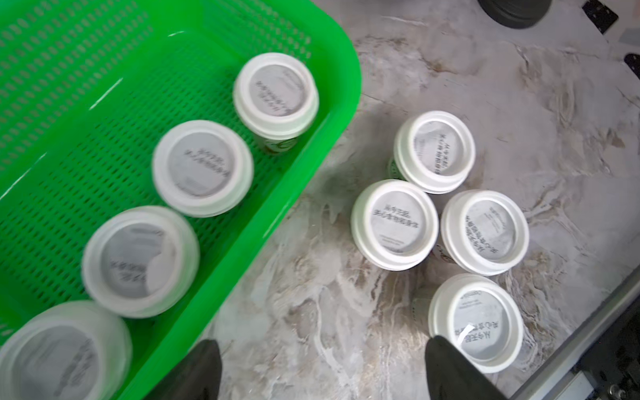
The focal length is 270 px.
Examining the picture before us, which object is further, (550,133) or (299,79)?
(550,133)

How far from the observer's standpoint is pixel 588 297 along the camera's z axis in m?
0.305

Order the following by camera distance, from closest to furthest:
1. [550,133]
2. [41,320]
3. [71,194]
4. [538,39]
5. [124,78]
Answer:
1. [41,320]
2. [71,194]
3. [124,78]
4. [550,133]
5. [538,39]

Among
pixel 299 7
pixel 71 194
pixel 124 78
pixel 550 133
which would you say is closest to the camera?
pixel 299 7

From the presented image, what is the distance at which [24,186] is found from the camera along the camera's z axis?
0.257 m

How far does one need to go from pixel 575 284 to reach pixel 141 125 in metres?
0.510

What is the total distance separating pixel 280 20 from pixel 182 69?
134 millimetres

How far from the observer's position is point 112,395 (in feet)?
0.566

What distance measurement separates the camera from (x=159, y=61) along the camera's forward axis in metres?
0.300

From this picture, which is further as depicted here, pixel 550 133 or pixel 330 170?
pixel 550 133

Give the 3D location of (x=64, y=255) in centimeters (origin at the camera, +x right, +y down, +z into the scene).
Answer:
(-23.5, 4.8, 24.7)

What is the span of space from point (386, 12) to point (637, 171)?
38.8 cm

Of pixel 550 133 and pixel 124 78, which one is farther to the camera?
pixel 550 133

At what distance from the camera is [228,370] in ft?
0.815

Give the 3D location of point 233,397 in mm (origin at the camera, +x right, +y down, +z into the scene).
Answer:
(-79, 168, 244)

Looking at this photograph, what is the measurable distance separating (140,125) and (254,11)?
15.9cm

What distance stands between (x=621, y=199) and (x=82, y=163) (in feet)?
2.064

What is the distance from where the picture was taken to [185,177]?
0.678ft

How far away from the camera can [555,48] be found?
14.96 inches

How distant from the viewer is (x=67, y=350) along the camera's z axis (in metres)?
0.173

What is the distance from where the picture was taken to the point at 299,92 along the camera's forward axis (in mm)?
232

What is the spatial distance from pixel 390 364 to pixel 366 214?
0.505 feet

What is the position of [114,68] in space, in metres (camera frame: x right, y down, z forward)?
(-0.213, -0.127, 0.279)
